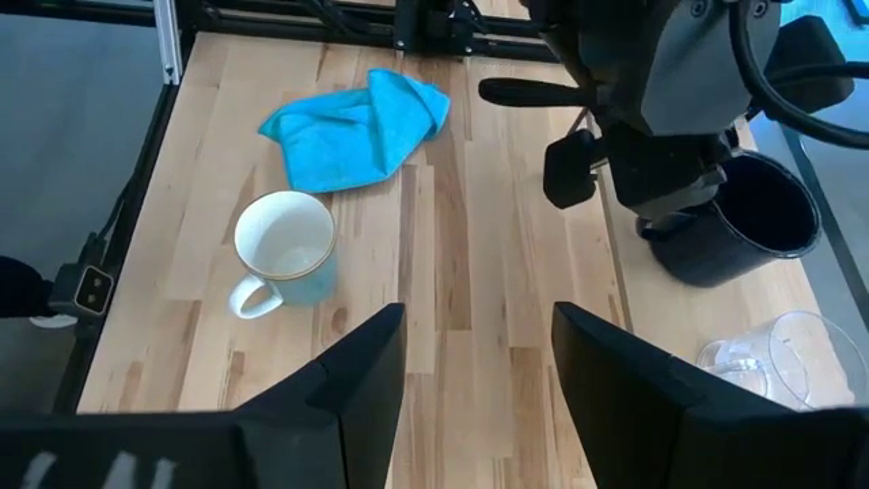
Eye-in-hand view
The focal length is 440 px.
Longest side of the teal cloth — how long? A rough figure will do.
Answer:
0.25 m.
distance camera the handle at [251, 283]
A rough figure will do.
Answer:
0.41 m.
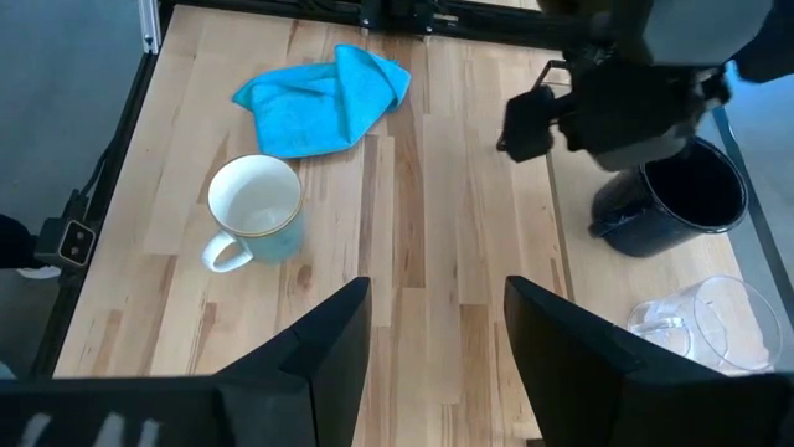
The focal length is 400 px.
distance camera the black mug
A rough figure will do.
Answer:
0.37 m.
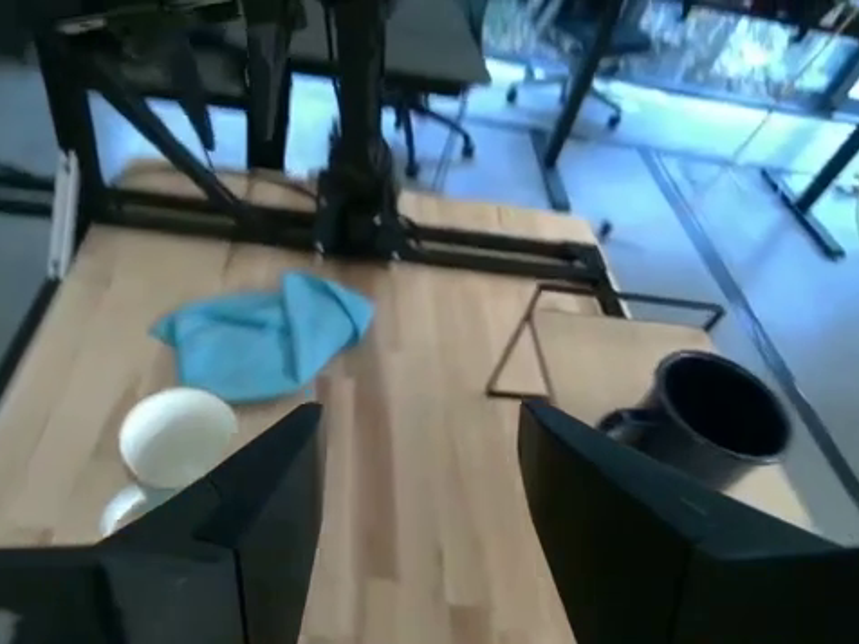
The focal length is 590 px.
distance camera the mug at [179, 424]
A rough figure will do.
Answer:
0.51 m.
